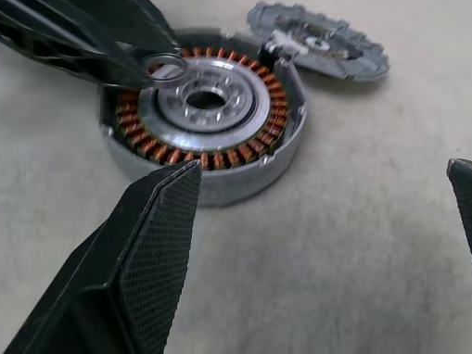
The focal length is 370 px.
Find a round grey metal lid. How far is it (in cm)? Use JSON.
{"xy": [321, 44], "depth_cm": 17.1}
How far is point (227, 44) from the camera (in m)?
0.148
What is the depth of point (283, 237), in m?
0.118
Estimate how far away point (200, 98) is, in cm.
13.2
